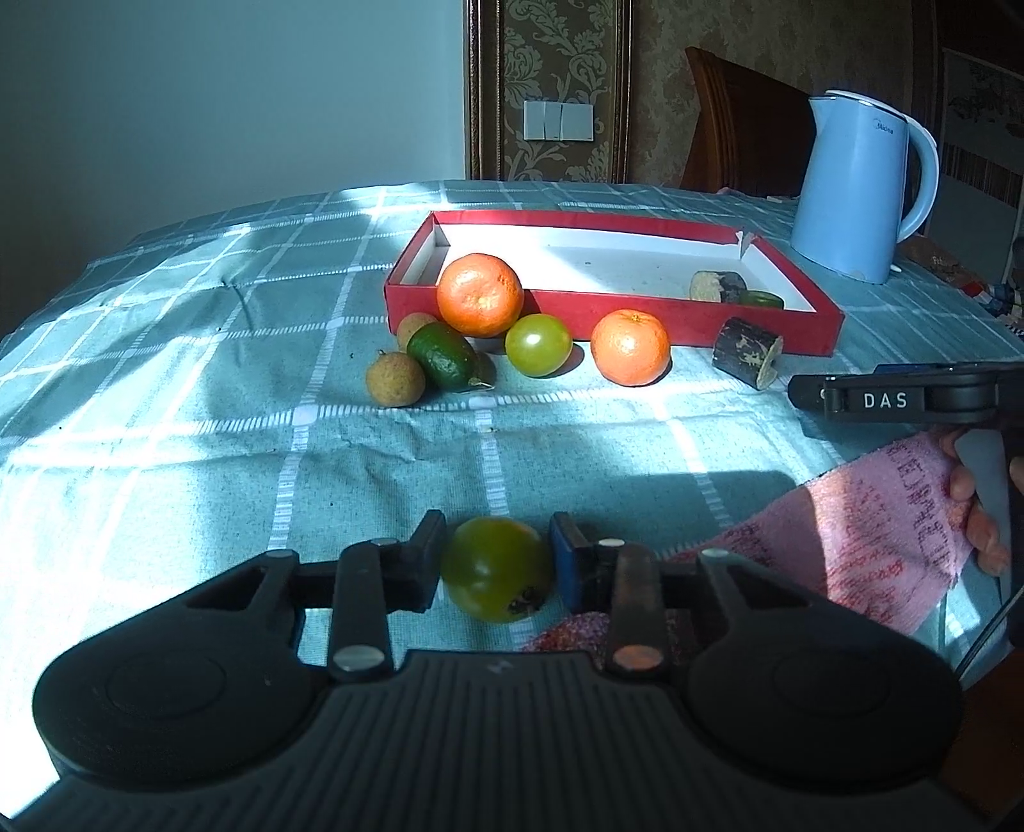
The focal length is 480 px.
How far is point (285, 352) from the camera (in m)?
0.279
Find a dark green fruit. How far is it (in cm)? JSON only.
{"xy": [446, 356], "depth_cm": 23.4}
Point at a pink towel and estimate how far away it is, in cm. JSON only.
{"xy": [883, 570], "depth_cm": 13.6}
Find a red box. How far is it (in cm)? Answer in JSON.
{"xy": [581, 267], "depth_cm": 38.9}
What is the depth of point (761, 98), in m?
1.023
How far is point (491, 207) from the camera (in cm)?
56.5
